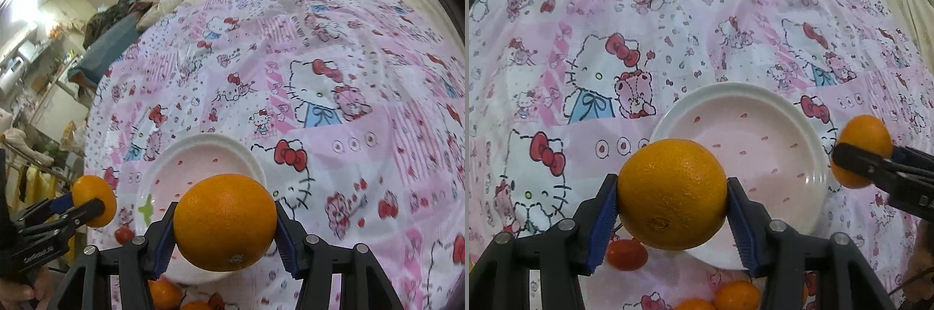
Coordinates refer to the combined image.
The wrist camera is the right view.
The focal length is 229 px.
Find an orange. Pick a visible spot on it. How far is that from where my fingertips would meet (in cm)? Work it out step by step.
Where the fingertips would meet: pixel (671, 183), depth ≈ 13.1 cm
Orange: pixel (672, 194), depth ≈ 9.6 cm
Ahead = object depth − fingertip depth = 9.6 − 13.1 = -3.5 cm
Right of the fingertips ≈ 0.1 cm
Down from the fingertips ≈ -0.4 cm
Distance = √(ahead² + right² + down²) = √((-3.5)² + 0.1² + (-0.4)²) = 3.5 cm
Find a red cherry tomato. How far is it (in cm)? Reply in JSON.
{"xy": [626, 254], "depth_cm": 17.2}
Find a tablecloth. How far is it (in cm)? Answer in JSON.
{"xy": [581, 7], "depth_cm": 30.6}
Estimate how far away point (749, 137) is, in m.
0.254
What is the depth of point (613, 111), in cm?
24.0
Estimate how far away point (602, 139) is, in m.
0.225
